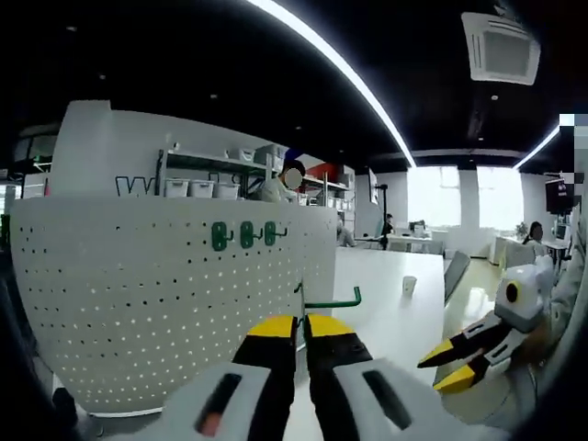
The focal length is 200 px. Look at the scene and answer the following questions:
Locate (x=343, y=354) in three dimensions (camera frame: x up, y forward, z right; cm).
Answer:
(-4.9, 6.1, 1.8)

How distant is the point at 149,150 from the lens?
190.2 cm

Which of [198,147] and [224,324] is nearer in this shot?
[224,324]

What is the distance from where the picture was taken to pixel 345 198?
4961 mm

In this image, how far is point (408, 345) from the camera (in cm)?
39.5

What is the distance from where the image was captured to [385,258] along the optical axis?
60.42 inches

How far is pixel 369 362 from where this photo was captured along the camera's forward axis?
2.07 inches

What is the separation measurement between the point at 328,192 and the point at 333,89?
2572mm

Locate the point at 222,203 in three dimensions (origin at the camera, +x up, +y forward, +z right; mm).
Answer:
(32, 278, -112)

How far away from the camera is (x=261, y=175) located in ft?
10.718

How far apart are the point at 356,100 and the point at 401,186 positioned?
361.9 cm

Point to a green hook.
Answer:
(332, 304)

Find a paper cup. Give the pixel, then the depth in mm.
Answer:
[411, 286], 729 mm

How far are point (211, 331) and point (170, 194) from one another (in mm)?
1970

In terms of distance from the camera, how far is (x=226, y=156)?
2296 mm

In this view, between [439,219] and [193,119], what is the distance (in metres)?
6.313

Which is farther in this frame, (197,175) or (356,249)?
(197,175)

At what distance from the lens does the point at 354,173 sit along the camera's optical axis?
18.279ft

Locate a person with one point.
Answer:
[285, 183]

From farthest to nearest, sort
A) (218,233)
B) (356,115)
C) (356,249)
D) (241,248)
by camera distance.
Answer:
(356,115) → (356,249) → (241,248) → (218,233)
